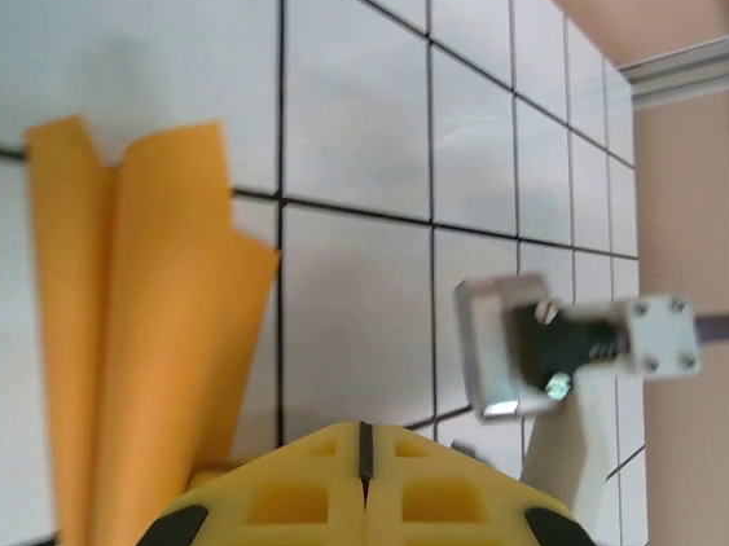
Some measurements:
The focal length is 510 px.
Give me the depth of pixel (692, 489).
21.3 inches.
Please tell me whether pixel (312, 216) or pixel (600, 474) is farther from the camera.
The farther one is pixel (312, 216).
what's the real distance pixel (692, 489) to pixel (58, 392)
Looks like 24.5 inches.
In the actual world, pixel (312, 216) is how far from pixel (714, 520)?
Just about 22.5 inches.
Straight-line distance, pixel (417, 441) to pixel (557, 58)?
I get 16.2 inches.
